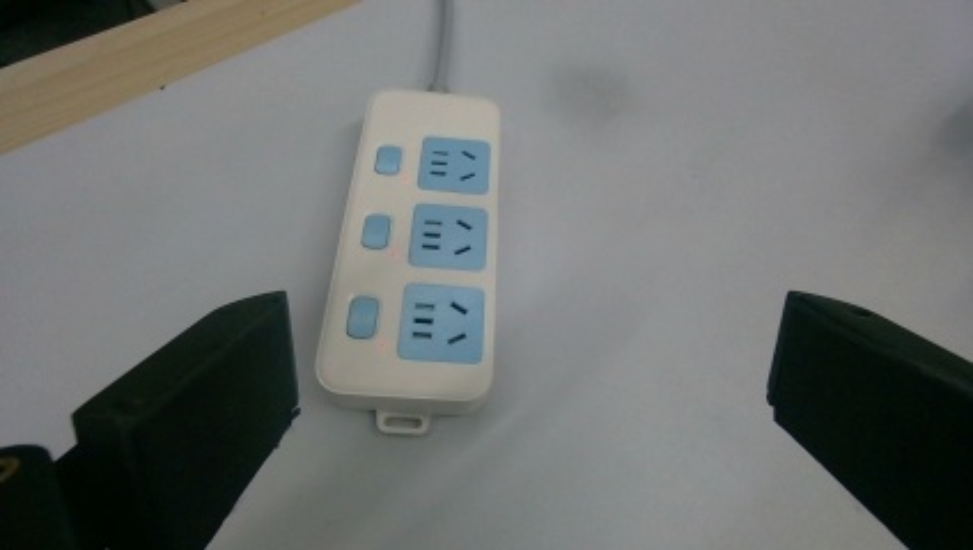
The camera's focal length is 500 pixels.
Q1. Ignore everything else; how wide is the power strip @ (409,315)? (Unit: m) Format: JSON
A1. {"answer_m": 0.069}

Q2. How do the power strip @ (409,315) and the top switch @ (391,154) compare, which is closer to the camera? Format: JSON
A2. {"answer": "power strip"}

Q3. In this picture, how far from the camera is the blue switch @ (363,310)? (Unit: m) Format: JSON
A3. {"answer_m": 0.206}

